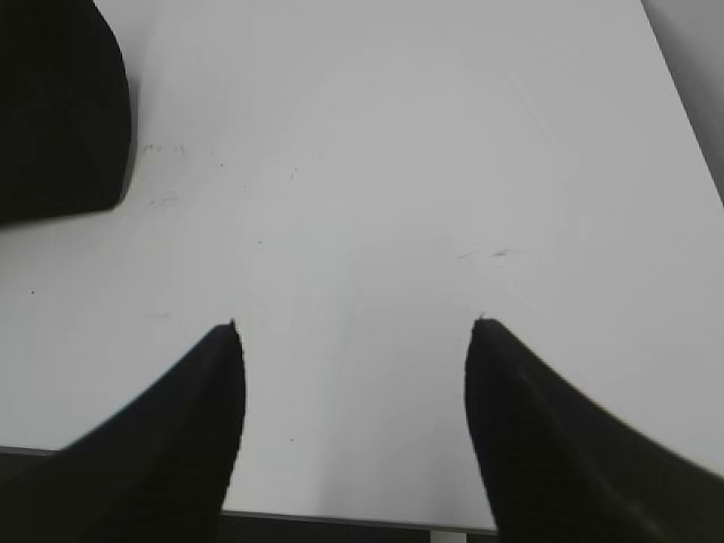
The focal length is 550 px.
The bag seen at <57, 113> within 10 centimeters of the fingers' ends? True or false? False.
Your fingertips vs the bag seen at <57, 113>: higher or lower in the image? Lower.
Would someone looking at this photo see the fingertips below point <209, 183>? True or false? True.
